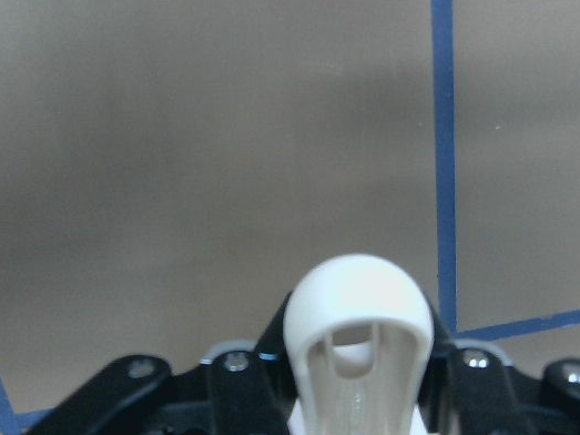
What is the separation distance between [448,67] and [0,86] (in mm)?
199

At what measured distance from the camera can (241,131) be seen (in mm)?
237

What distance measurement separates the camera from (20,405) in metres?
0.273

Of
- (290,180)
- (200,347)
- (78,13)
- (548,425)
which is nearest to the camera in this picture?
(548,425)

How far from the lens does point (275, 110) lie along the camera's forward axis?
0.772ft

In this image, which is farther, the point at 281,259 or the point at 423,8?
the point at 281,259

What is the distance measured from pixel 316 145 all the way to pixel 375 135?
0.029m

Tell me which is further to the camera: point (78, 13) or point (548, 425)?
point (78, 13)

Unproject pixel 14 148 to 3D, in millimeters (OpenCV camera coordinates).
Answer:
(-121, -31, 230)

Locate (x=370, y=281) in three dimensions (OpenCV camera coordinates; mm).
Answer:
(21, 16, 132)

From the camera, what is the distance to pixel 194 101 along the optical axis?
231mm

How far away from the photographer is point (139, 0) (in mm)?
215

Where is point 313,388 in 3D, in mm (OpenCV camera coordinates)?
(6, 45, 135)

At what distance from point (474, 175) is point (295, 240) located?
0.096 meters

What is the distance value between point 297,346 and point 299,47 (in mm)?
148

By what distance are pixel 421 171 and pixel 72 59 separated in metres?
0.167

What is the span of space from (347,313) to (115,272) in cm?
16.1

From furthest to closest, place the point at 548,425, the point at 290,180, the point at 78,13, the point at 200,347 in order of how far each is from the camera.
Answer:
the point at 200,347 → the point at 290,180 → the point at 78,13 → the point at 548,425

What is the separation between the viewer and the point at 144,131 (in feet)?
0.765

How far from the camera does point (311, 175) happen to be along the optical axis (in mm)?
247

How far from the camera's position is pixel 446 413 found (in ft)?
0.339

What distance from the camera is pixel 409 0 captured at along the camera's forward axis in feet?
0.738

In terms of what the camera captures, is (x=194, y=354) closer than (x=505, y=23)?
No
